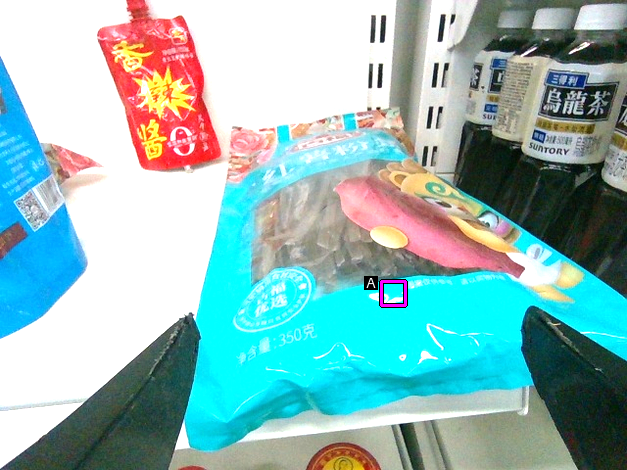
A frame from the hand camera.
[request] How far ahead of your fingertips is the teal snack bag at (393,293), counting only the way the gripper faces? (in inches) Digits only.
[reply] 2.5
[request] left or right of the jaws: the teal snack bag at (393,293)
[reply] right
